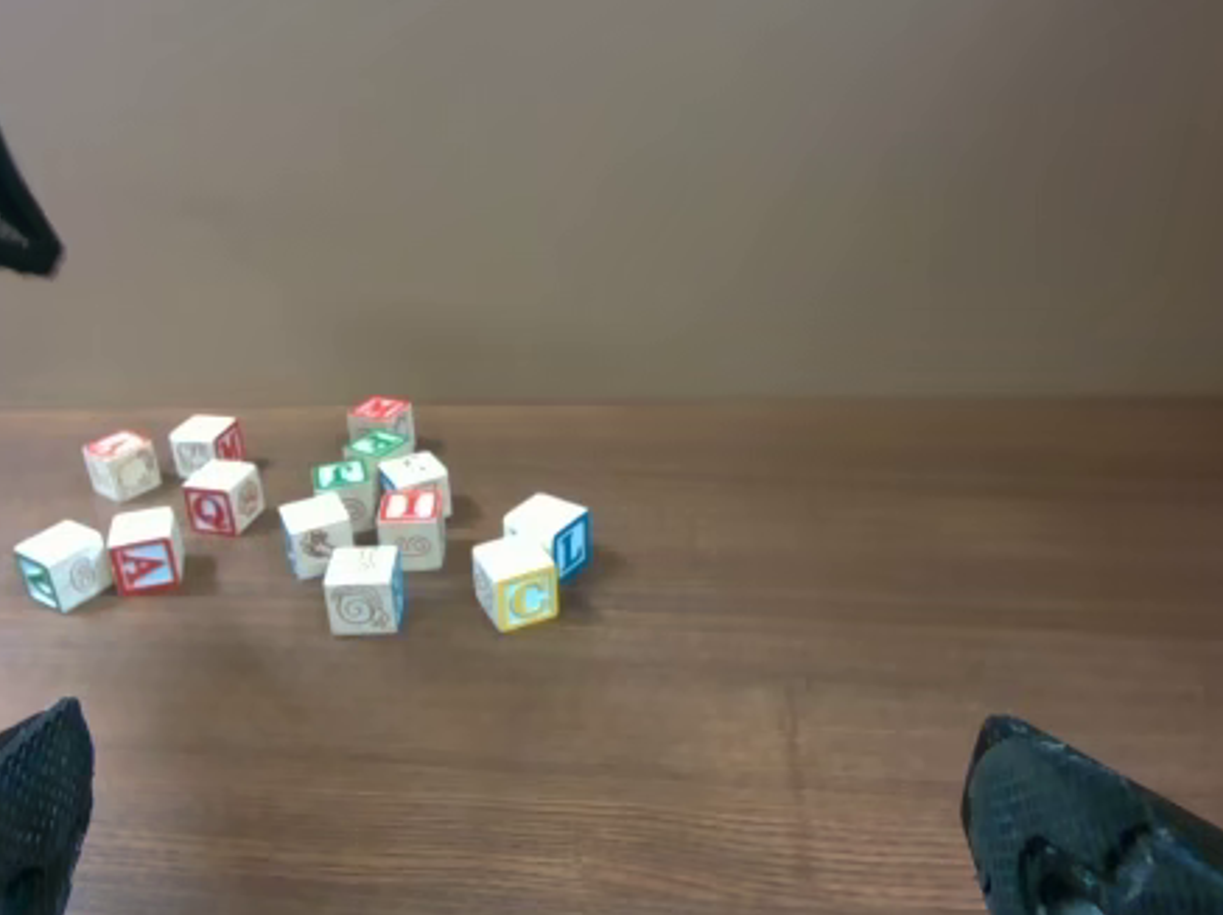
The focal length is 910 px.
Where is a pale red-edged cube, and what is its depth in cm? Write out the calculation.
Location: (222, 488)
Edge pixels: (186, 498), (264, 498)
Span in pixels = 264 - 186 = 78 px
Real span: about 4.1 cm
Distance from the camera = focal length * real span / span in pixels = 910 * 4.1 / 78 = 47.8 cm
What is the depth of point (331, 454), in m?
0.582
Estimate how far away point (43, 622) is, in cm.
43.0
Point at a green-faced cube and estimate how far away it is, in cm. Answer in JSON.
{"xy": [342, 479], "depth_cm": 48.4}
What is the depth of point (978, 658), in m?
0.376
